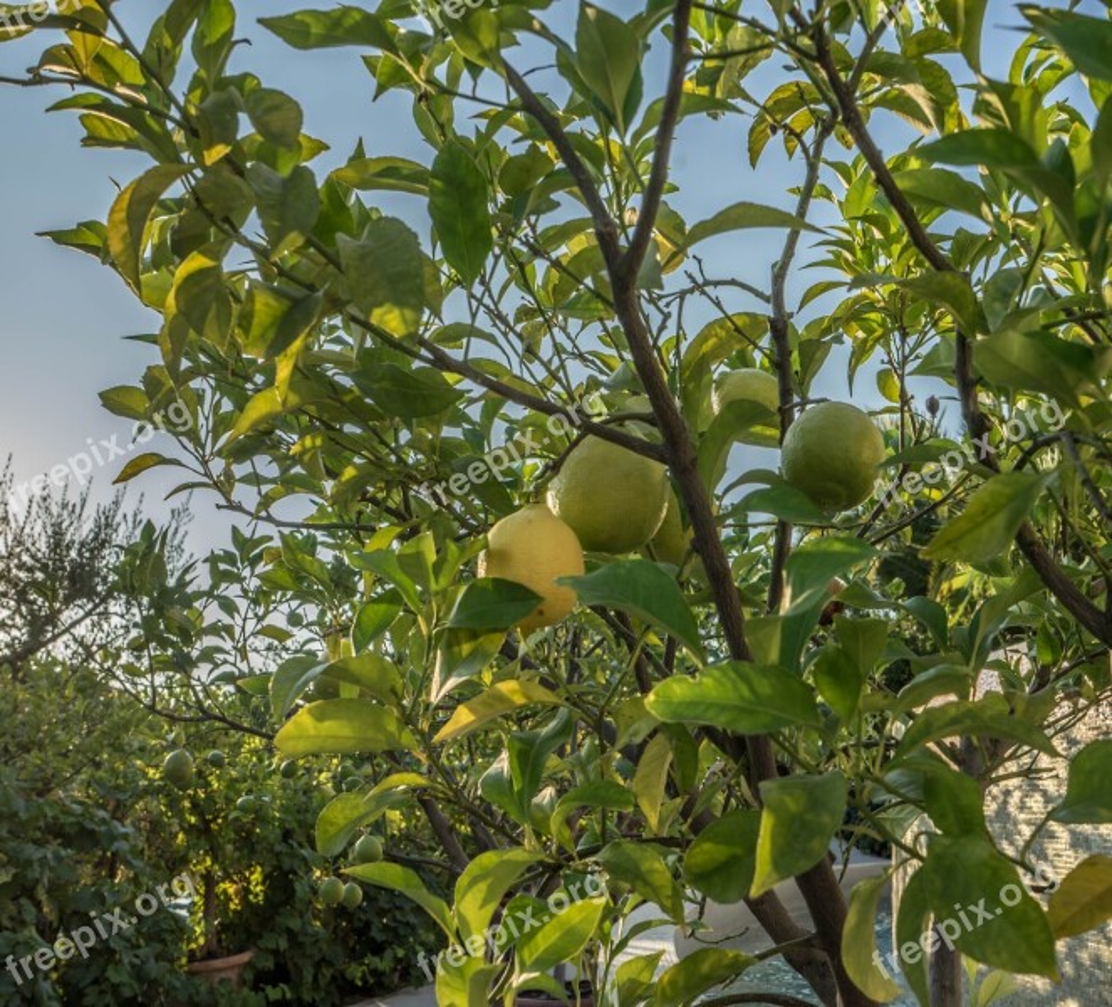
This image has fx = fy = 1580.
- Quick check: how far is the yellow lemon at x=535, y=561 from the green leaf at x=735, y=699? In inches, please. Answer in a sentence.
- Taking depth into account, the yellow lemon at x=535, y=561 and the green leaf at x=735, y=699 are 10.4in apart.
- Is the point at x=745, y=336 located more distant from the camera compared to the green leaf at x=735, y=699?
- Yes
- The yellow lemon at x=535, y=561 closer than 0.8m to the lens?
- No
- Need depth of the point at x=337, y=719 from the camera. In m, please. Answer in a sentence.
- Seen from the camera, the point at x=337, y=719 lies at a depth of 1.152m.
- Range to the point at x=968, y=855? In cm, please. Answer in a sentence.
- From where the picture was taken, the point at x=968, y=855 is about 94.2cm away.
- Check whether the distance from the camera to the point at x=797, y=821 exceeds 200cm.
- No
